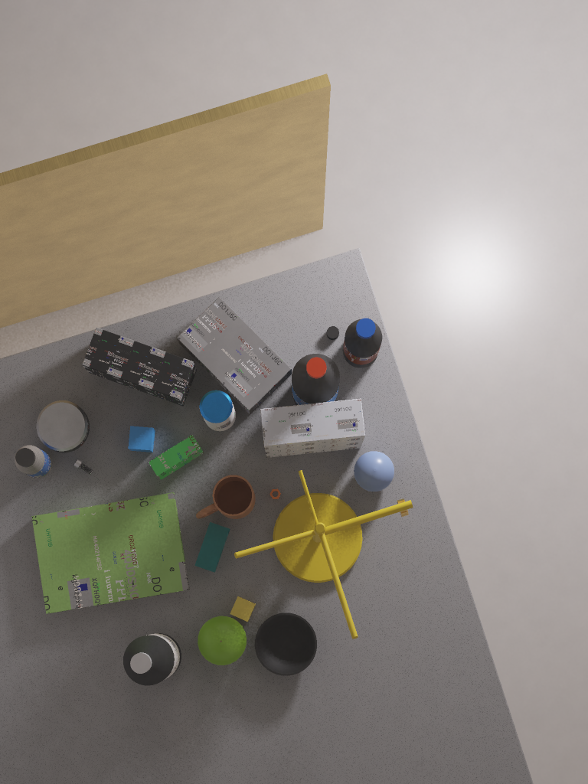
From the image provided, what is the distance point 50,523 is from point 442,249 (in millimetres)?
1217

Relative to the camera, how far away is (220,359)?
268.8 cm

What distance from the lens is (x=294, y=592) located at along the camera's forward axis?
2701 mm

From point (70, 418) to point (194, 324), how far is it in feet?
0.847

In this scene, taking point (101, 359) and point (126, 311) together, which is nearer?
point (101, 359)

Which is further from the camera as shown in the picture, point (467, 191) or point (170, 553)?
point (467, 191)

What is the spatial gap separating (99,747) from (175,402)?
1.898ft

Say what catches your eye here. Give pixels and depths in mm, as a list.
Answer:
- bottle (315, 380): 2479 mm
- box (312, 428): 2532 mm

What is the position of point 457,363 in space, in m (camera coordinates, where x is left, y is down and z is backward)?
(-0.349, -0.061, -3.489)

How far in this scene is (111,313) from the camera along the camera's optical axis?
3.506 meters

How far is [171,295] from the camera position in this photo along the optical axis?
11.516 feet

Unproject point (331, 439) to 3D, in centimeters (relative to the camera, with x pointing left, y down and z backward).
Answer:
(-5.7, 7.3, -253.0)

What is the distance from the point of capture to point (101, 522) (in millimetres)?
2691

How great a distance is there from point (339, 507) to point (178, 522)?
26.8 centimetres

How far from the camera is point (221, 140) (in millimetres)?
2654

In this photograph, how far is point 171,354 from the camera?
104.57 inches

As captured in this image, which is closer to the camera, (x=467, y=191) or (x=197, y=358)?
(x=197, y=358)

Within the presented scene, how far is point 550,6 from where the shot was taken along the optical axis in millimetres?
3588
